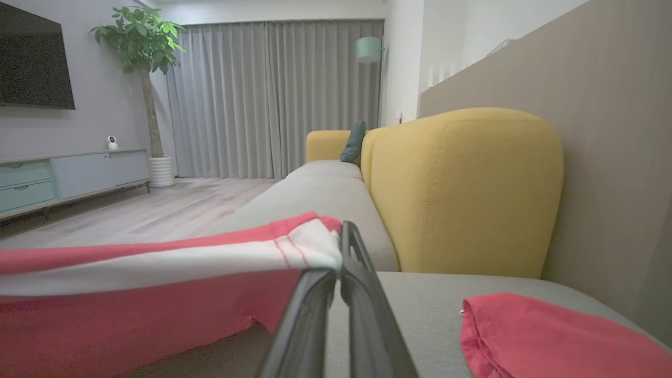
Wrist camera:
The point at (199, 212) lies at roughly 215.2 cm from the camera.
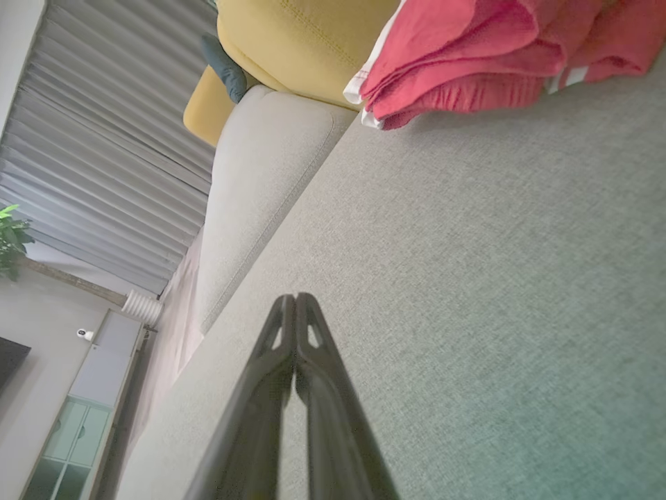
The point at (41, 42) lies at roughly 284.9 cm from the camera.
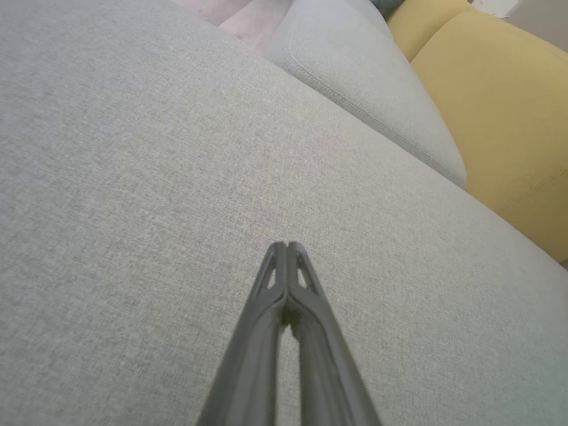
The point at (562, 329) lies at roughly 32.7 cm from the camera.
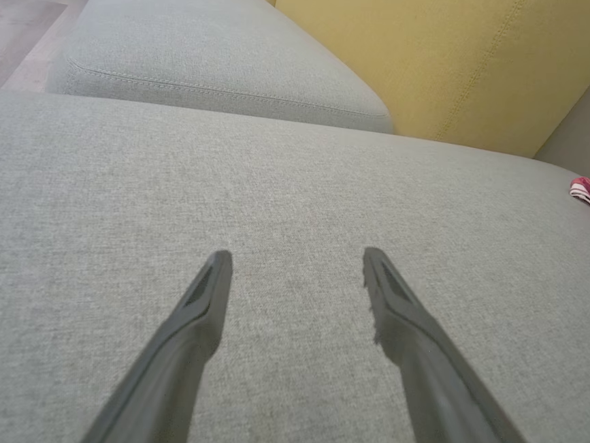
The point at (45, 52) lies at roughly 120.7 cm from the camera.
